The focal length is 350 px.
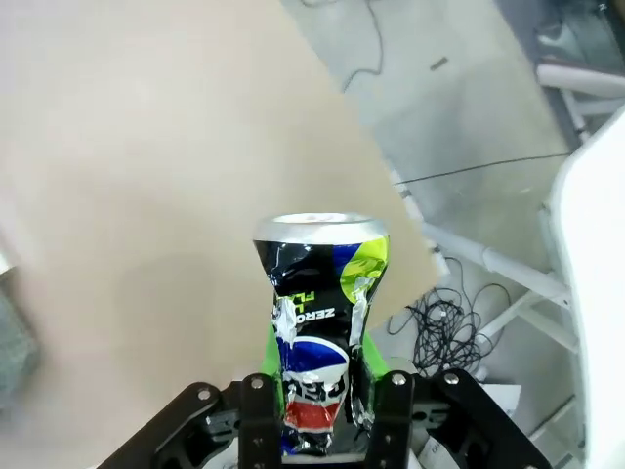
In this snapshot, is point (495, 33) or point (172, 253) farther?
point (495, 33)

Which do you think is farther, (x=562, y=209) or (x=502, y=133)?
(x=502, y=133)

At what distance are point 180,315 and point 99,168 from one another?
0.399ft

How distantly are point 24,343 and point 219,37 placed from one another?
0.913ft

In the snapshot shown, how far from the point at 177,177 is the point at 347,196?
116 mm

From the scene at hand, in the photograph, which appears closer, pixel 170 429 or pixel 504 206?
pixel 170 429

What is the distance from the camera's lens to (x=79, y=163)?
0.209 m

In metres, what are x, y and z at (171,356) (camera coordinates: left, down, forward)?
(0.111, 0.089, 0.250)

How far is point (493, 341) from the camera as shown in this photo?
1344mm

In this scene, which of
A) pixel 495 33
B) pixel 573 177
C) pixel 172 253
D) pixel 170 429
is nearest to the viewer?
pixel 170 429

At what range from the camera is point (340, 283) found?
4.37 inches

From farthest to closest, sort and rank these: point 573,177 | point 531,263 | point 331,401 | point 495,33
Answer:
point 531,263 > point 495,33 > point 573,177 > point 331,401

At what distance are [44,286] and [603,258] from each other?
55.9 centimetres

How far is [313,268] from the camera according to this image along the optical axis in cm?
10.9

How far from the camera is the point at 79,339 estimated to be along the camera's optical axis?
0.236 m

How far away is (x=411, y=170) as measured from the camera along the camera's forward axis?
1189mm

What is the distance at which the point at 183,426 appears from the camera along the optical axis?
0.084 m

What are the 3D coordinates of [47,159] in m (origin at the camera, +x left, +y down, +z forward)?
(0.197, -0.061, 0.203)

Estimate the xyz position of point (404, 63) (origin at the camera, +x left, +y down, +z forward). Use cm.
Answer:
(-32.5, -62.9, 111.4)

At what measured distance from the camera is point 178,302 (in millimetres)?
241

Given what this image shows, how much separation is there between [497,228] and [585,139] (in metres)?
0.612

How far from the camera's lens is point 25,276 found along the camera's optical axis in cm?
21.8

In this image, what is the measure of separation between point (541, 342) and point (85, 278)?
5.840ft
